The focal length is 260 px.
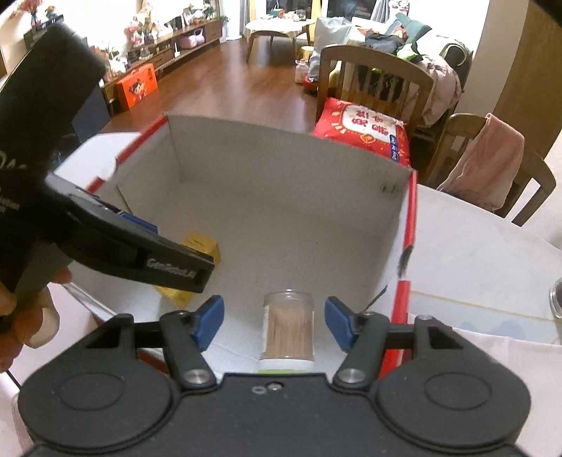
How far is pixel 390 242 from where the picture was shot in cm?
22.1

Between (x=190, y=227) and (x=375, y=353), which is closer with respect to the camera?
(x=375, y=353)

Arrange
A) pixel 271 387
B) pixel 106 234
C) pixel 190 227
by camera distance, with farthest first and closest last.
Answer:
pixel 190 227 > pixel 106 234 > pixel 271 387

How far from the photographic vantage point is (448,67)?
1056 mm

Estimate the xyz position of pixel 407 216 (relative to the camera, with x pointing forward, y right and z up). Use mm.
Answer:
(186, 102, 19)

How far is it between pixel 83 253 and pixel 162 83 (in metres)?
3.020

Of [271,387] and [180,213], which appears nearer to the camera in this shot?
[271,387]

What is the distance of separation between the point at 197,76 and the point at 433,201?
9.504ft

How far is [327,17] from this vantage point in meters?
1.537

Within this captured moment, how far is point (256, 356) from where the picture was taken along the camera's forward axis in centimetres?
22.0

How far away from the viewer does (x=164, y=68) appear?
2317 millimetres

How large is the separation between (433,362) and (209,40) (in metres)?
4.245

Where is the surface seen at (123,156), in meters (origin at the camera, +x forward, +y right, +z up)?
(0.222, -0.154, 0.085)

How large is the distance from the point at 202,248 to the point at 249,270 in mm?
54

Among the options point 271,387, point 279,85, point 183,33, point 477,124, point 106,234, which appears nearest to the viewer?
point 271,387

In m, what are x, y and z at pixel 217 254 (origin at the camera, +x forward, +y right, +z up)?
(0.258, -0.058, -0.014)

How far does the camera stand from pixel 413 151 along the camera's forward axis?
1559mm

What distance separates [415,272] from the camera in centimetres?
27.2

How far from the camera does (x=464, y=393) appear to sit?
0.042 meters

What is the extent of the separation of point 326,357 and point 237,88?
247.4 centimetres

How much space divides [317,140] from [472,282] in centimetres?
25.9

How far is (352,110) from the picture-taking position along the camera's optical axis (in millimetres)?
835

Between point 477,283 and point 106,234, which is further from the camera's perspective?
point 477,283
